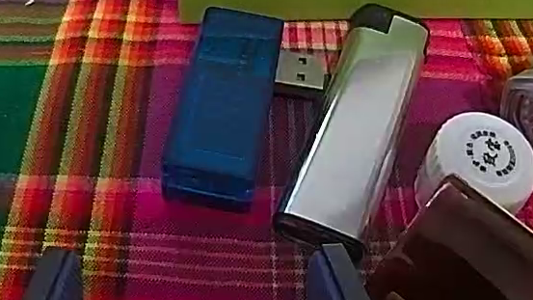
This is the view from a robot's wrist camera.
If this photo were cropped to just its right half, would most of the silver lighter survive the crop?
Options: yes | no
yes
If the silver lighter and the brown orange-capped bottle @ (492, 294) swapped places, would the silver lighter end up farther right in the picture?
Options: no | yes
yes
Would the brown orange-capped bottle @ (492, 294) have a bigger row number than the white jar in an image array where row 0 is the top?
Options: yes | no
yes
